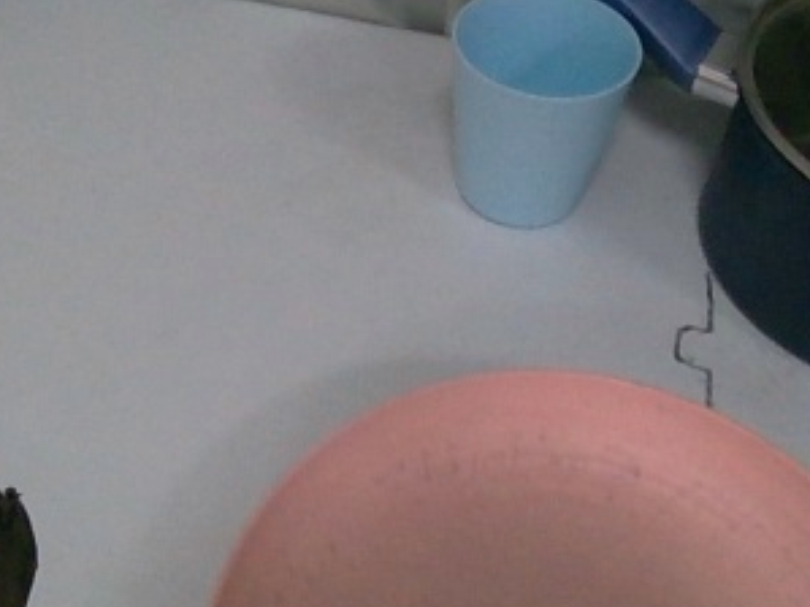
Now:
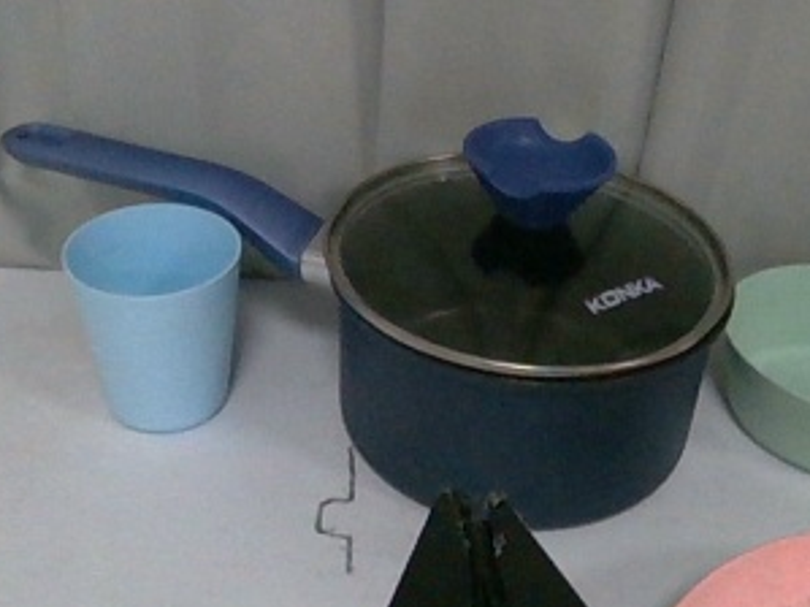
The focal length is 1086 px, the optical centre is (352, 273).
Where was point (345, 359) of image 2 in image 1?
[716, 180]
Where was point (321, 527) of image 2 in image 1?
[679, 355]
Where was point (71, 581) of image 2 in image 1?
[428, 366]
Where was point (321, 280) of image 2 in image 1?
[717, 98]
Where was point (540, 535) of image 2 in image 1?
out of view
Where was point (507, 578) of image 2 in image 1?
on the gripper
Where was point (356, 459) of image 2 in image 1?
[714, 287]
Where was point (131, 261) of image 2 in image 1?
[508, 45]
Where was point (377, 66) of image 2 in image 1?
out of view
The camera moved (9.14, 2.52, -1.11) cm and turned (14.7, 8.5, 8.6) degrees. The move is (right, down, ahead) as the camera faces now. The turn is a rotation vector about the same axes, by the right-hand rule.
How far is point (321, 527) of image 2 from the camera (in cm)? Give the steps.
Same point in image 1: (679, 355)
Lens distortion: small
Without the rotation = (679, 355) rotated by (-14.7, -8.5, -8.6) degrees = (550, 599)
Disparity in x = 550 − 321 = 229 px
Pixels from centre = 550 − 352 = 198 px
Depth = (focal length × move right − pixels from centre × move ahead) / disparity = (1086 × 9.14 − 198 × (-1.11)) / 229 = (9926.04 − (-219.78)) / 229 = 10145.82 / 229 = 44.3 cm
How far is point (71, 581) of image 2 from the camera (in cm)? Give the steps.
Same point in image 1: (428, 366)
Lens distortion: small
Without the rotation = (428, 366) rotated by (-14.7, -8.5, -8.6) degrees = (302, 658)
Disparity in x = 302 − 71 = 231 px
Pixels from centre = 302 − 352 = -50 px
Depth = (focal length × move right − pixels from centre × move ahead) / disparity = (1086 × 9.14 − (-50) × (-1.11)) / 231 = (9926.04 − 55.5) / 231 = 9870.54 / 231 = 42.7 cm
